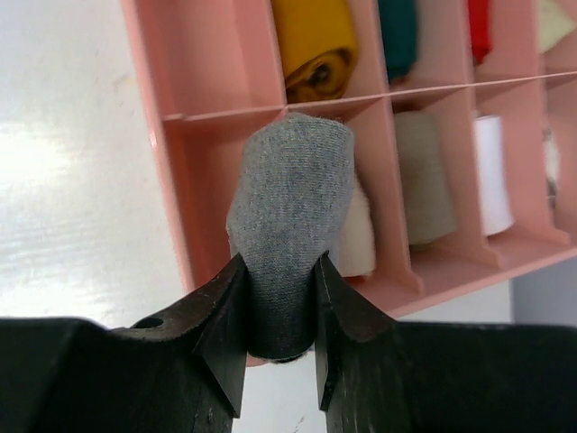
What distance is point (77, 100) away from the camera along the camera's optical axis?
0.677 feet

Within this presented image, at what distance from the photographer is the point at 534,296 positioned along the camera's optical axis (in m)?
0.343

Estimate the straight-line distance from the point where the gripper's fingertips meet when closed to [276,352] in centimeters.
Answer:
3.9

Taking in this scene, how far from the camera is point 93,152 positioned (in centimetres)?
21.1

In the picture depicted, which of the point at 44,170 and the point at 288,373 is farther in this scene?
the point at 288,373

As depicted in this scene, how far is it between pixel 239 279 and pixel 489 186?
21.1cm

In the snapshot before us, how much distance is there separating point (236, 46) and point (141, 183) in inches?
4.22

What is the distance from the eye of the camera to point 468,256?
0.781ft

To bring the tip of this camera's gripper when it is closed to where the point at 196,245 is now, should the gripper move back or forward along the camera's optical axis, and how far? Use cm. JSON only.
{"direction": "forward", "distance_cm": 7.3}

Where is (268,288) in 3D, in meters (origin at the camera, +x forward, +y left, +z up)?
(0.124, 0.010, -0.026)

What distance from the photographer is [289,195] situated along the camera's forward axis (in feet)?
0.406

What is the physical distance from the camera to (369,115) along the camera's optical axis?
0.696 feet

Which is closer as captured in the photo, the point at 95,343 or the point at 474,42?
the point at 95,343

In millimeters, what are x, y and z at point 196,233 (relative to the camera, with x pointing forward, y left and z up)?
(226, 63, -12)

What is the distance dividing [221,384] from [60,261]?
7.11 inches

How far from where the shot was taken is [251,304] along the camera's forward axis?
12.5cm

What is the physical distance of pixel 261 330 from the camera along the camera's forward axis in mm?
125

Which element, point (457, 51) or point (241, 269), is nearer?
point (241, 269)

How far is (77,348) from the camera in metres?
0.035

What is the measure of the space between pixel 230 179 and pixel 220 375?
16.5 centimetres

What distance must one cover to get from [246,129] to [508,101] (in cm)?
18.4

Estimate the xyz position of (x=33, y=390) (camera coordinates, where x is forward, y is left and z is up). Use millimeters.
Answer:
(30, 23, -15)

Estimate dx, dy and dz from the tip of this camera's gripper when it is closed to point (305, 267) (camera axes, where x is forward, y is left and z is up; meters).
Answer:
(-0.023, -0.009, 0.000)

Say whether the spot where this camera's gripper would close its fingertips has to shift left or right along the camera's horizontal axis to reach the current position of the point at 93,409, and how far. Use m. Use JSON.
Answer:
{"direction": "left", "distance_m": 0.017}

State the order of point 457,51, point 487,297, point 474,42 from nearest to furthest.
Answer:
1. point 457,51
2. point 474,42
3. point 487,297

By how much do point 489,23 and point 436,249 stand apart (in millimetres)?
167

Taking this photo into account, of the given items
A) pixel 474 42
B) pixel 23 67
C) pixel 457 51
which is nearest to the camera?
pixel 23 67
